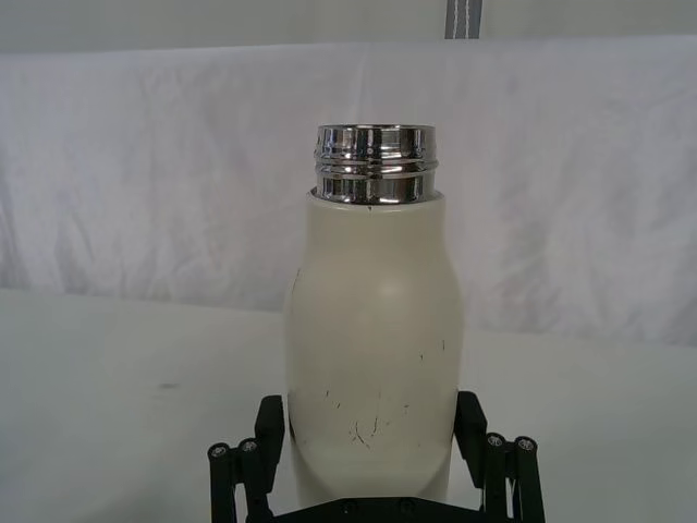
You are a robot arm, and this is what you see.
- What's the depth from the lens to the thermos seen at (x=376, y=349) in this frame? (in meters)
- 0.141 meters
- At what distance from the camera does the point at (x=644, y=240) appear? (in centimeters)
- 47.4 centimeters
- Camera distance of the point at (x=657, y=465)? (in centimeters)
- 29.3 centimeters
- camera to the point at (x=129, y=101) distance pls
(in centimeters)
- 53.1 centimeters
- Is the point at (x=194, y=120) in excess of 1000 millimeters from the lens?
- No
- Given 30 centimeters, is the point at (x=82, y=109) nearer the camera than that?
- No
